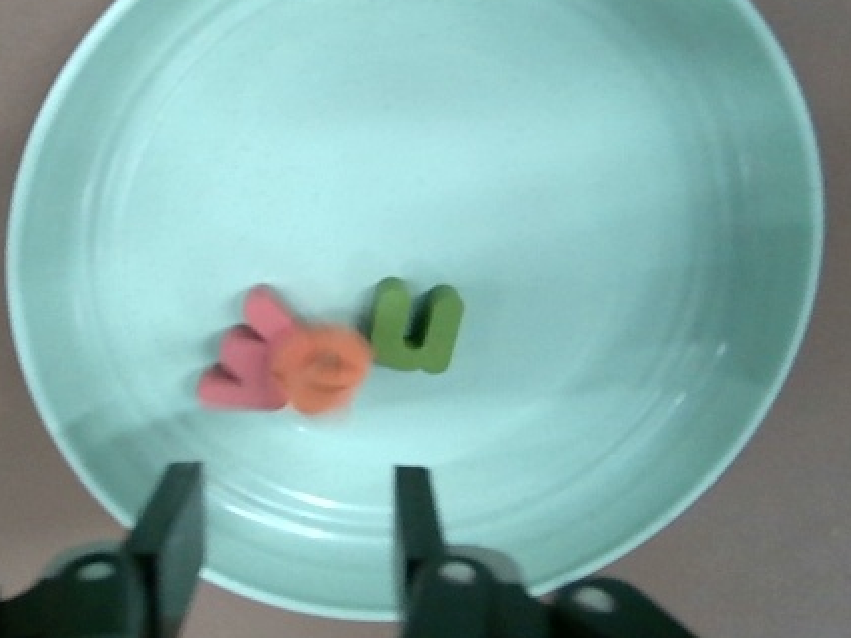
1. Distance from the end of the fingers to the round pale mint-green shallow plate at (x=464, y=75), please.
The fingertips are 4.3 inches from the round pale mint-green shallow plate.
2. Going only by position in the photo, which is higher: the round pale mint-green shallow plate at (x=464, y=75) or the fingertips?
In the photo, the round pale mint-green shallow plate at (x=464, y=75) appears higher than the fingertips.
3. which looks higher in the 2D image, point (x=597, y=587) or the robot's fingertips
In the 2D image, the robot's fingertips appear higher than point (x=597, y=587).
